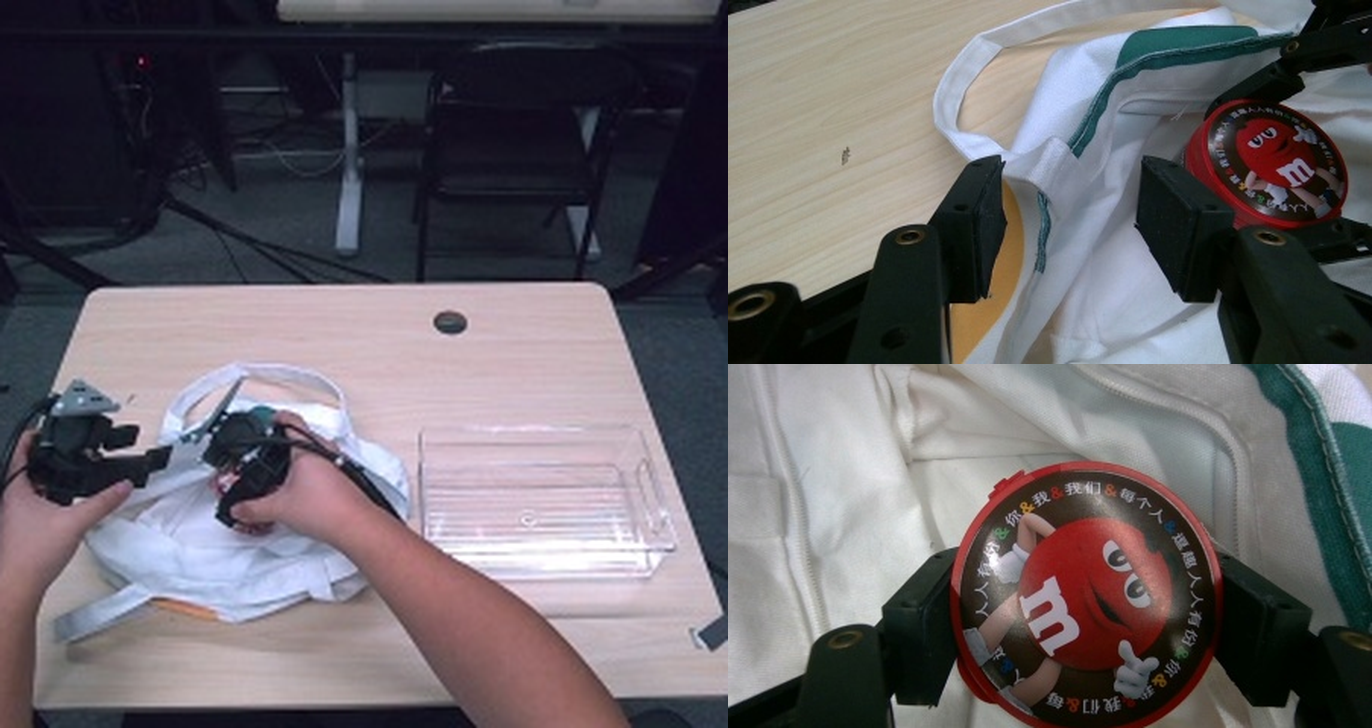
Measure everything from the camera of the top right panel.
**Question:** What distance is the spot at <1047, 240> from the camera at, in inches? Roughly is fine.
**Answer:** Roughly 6 in.

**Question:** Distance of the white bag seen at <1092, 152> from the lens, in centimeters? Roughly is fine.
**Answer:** Roughly 15 cm.

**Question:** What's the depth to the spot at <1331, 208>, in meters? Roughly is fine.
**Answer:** Roughly 0.13 m.

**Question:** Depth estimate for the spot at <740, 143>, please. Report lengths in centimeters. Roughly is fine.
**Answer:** Roughly 26 cm.

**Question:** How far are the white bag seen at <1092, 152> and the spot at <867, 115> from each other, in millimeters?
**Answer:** Roughly 210 mm.

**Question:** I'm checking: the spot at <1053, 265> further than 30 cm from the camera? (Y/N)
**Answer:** N.

